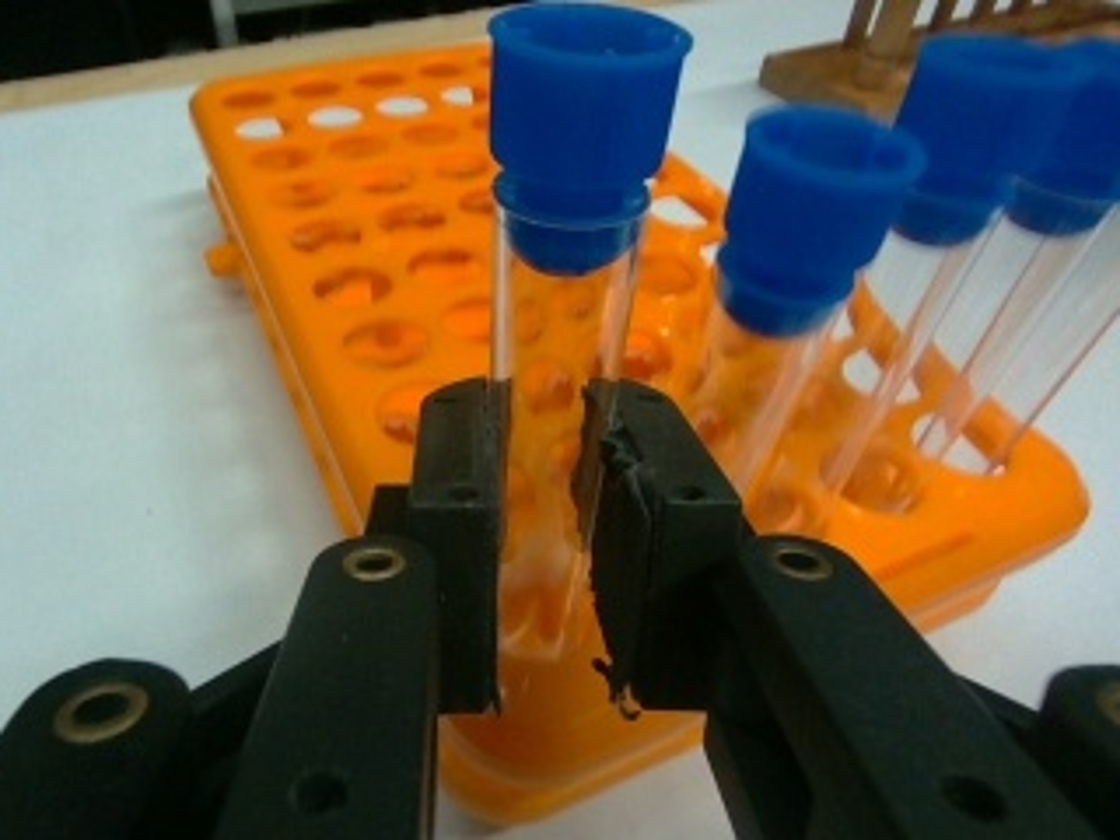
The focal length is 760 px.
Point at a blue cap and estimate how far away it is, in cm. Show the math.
Pixel: (820, 222)
Edge pixels: (788, 333), (843, 112)
Apparent size = sqrt((843 - 788)^2 + (333 - 112)^2) = 228 px
Real size: about 2.0 cm
Distance = focal length * real size / apparent size = 760 * 2.0 / 228 = 6.7 cm
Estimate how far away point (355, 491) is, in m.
0.12
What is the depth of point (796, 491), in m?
0.12
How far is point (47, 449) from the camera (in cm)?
20.3
